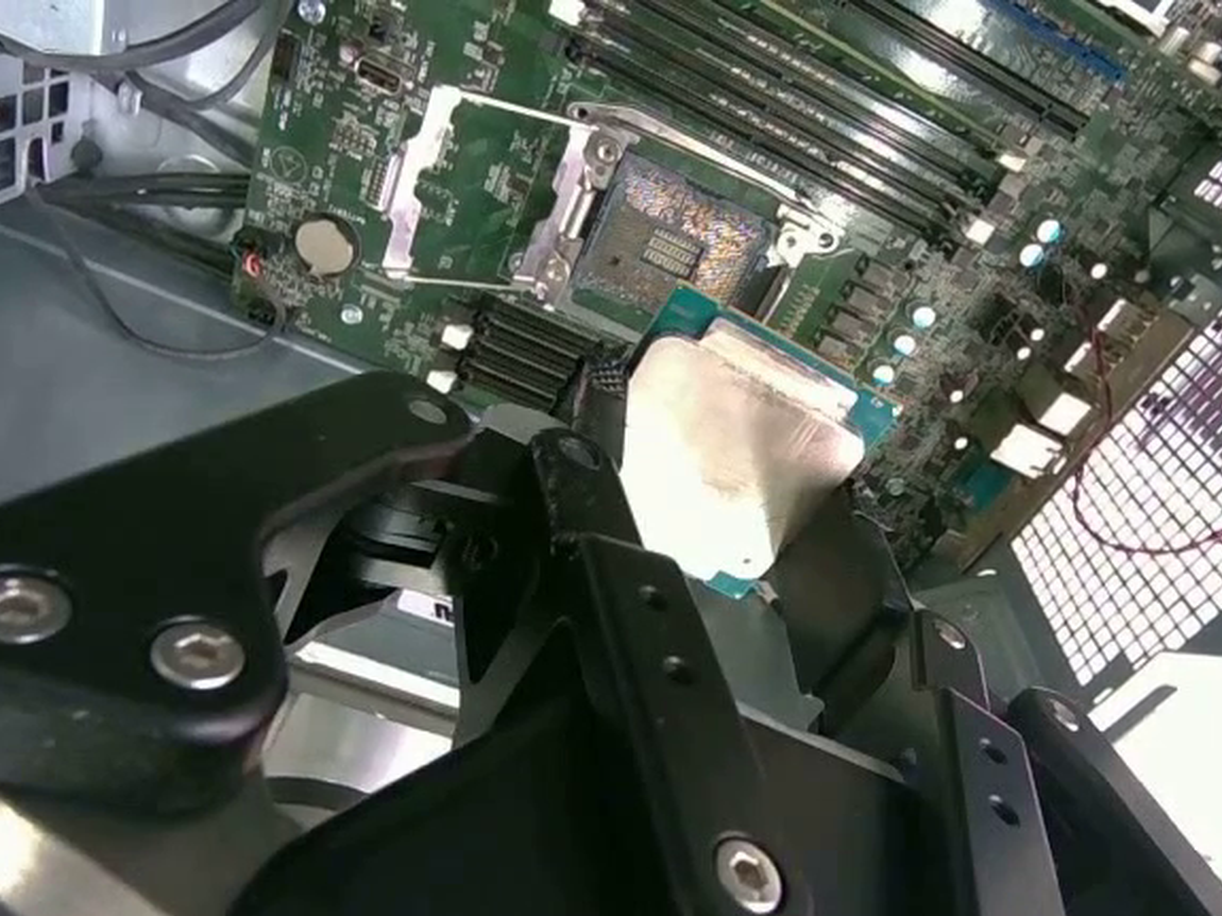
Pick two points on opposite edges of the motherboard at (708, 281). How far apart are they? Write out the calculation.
True span ≈ 32.8 cm
Endpoints: (239, 281), (1152, 281)
Apparent span = 1152 − 239 = 913 px
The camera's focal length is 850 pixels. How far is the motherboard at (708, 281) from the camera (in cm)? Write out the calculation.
Depth = focal length × true span / apparent span = 850 × 32.8 / 913 = 30.5 cm
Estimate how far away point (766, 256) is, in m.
0.299
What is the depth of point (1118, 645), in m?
0.261
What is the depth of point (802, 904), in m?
0.061
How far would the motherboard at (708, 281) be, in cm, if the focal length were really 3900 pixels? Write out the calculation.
Depth = focal length × true span / apparent span = 3900 × 32.8 / 913 = 140.1 cm
